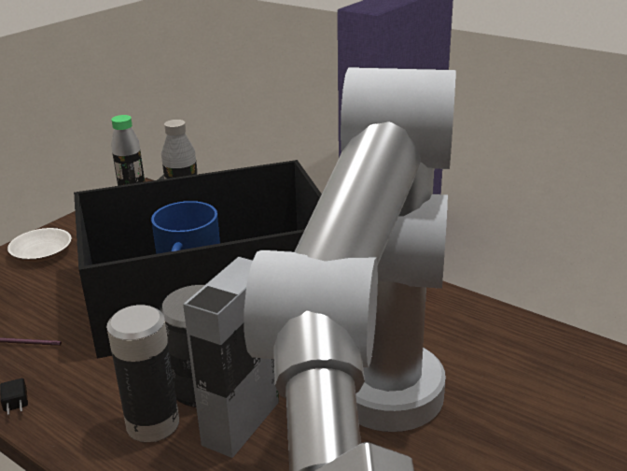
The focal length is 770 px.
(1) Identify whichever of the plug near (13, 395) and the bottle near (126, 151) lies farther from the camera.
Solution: The bottle.
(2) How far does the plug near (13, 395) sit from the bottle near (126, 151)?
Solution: 49.0 cm.
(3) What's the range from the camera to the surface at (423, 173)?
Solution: 67.7 cm.
